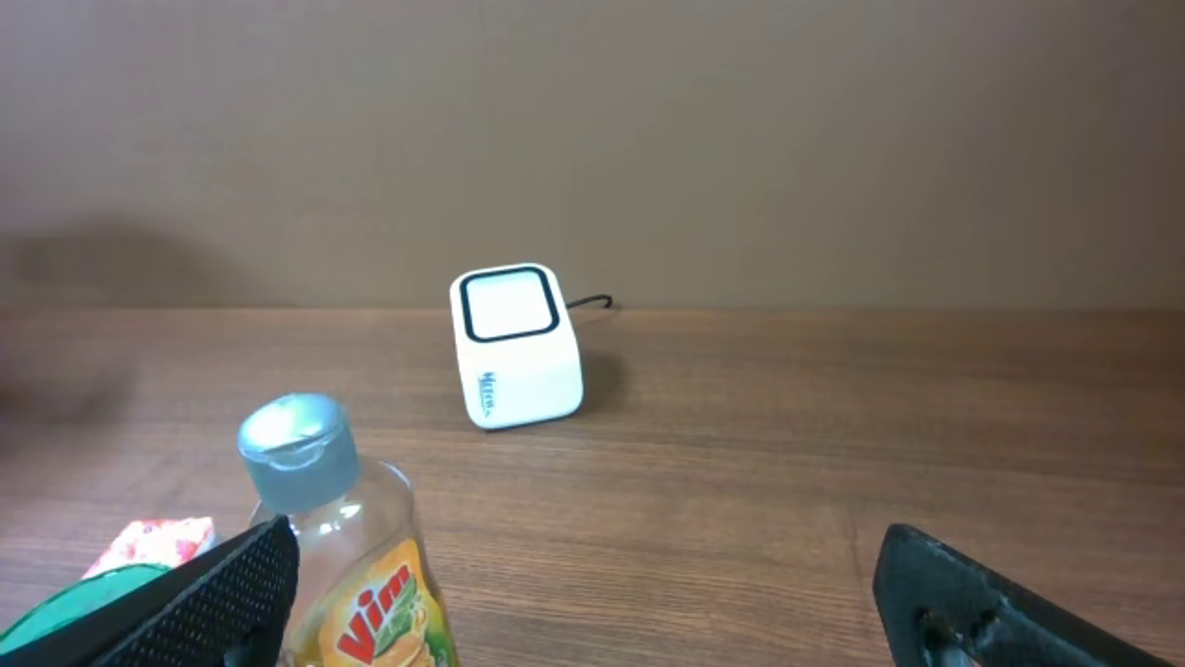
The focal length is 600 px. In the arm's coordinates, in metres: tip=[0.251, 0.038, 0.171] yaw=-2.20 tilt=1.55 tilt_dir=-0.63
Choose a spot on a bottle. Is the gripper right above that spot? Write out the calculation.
Bottle: pixel (367, 619)
Going straight down, the gripper lands: below the picture
Offset right in the picture ≈ -0.076 m
Offset up in the picture ≈ 0.061 m
Picture right, in the arm's axes = (cos(yaw), sin(yaw)) = (cos(-2.20), sin(-2.20)) = (-0.589, -0.808)
Picture up, in the arm's axes = (-sin(yaw), cos(yaw)) = (0.808, -0.589)
Move = offset right × picture right + offset up × picture up = -0.076 × (-0.589, -0.808) + 0.061 × (0.808, -0.589) = (0.094, 0.025) m
Goal = tip + move = (0.251, 0.038) + (0.094, 0.025) = (0.345, 0.063) m
Length of the move = √(0.094² + 0.025²) = 0.097 m
Lined up (within 0.02 m)? 0.097 ≥ 0.02, so no
